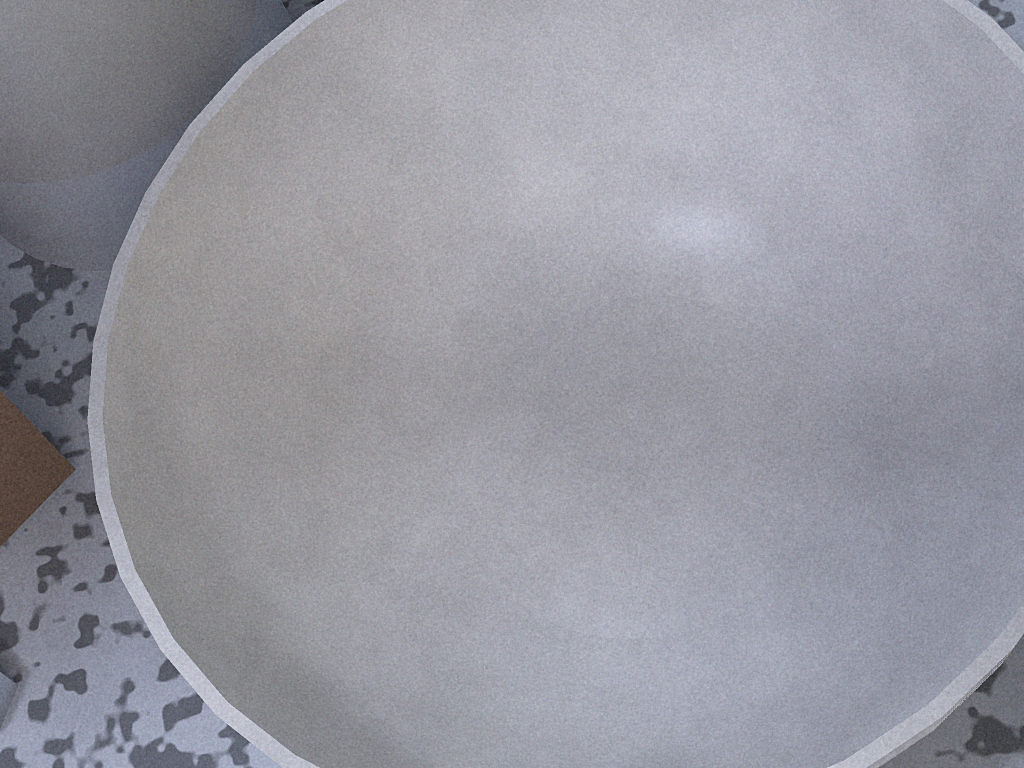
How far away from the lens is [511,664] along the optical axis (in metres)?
0.432

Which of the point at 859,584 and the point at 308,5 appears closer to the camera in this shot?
the point at 859,584

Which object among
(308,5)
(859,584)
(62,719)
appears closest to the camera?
(859,584)

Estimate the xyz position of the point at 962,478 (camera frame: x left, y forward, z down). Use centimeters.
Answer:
(-8.8, 41.9, 1.8)

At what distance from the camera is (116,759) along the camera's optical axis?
448mm

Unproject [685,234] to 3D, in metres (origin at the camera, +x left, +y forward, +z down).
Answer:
(-0.038, 0.467, -0.032)

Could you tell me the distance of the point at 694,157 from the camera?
0.464 m

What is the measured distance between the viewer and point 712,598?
1.419 feet

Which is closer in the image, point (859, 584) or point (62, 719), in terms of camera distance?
point (859, 584)

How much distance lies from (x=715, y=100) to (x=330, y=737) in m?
0.159

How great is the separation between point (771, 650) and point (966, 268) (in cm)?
8.6

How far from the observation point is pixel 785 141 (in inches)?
17.89

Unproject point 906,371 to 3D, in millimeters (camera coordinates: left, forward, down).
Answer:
(-81, 439, -3)

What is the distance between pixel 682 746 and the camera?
40.8cm

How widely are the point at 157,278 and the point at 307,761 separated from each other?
11.1cm

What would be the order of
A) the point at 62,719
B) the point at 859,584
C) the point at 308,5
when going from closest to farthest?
the point at 859,584 → the point at 62,719 → the point at 308,5

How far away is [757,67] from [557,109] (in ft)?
0.146

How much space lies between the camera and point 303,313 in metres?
0.457

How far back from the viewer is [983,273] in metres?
0.426

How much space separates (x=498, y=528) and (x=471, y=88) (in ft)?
0.310

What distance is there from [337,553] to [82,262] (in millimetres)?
107

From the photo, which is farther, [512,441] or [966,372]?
[512,441]

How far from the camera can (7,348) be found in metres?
0.498
